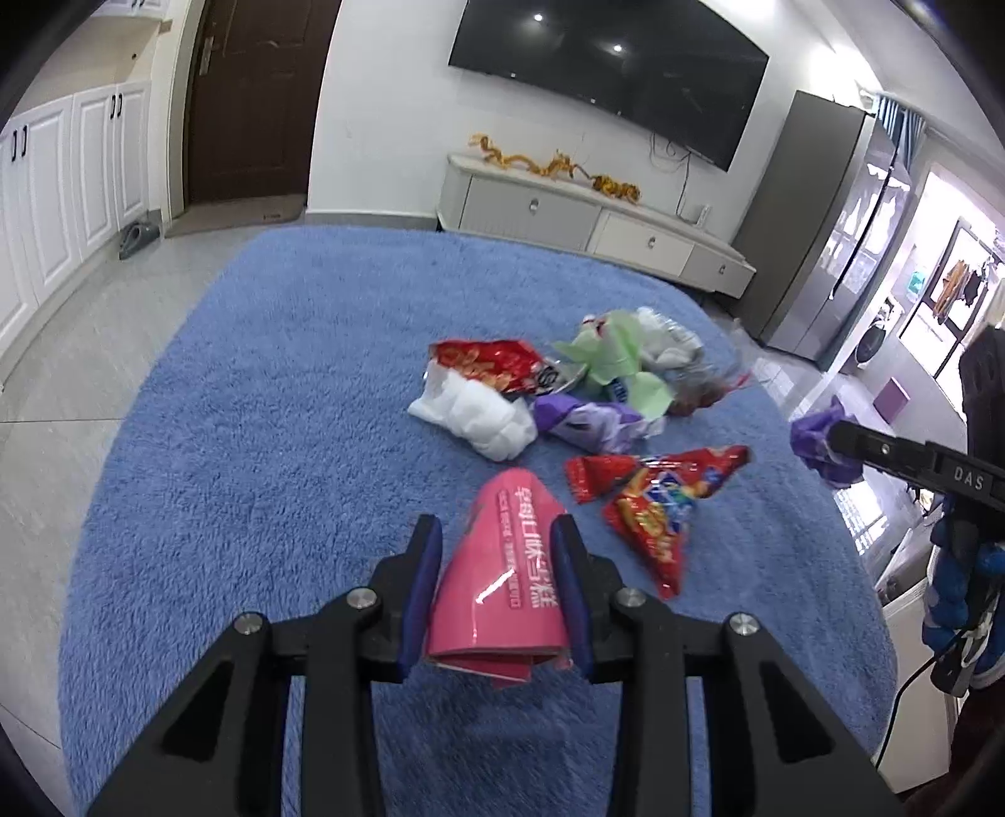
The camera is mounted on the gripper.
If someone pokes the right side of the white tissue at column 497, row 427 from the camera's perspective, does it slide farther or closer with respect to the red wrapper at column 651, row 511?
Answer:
Farther.
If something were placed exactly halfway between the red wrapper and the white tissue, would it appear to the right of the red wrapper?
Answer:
No.
